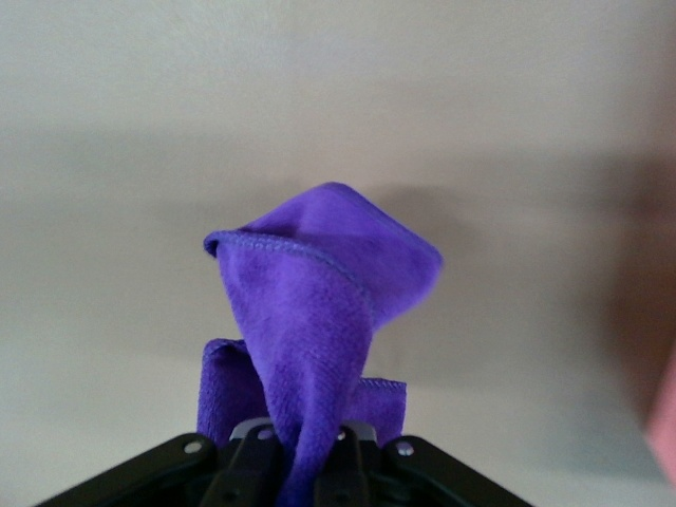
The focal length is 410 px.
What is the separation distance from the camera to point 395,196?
25.6cm

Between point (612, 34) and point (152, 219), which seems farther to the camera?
point (152, 219)

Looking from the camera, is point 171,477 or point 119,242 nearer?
point 171,477

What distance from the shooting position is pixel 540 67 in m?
0.22

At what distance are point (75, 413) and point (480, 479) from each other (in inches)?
16.02

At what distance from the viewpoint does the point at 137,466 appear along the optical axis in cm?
10.2

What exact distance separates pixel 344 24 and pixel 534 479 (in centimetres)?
36.6

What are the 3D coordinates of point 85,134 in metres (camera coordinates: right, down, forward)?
(-0.168, -0.079, 0.267)

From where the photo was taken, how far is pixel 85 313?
327 millimetres

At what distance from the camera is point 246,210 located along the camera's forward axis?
10.74 inches

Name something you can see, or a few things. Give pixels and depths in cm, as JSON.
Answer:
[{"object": "cloth", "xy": [317, 318], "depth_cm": 14.7}]

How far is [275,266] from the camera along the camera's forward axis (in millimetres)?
164

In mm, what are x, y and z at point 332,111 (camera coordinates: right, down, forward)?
(-5, -85, 241)

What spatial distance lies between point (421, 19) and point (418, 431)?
0.29 metres

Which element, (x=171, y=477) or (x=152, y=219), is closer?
(x=171, y=477)

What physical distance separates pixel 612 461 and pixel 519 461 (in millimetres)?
68

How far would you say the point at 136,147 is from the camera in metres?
0.27

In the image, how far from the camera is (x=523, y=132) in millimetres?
231
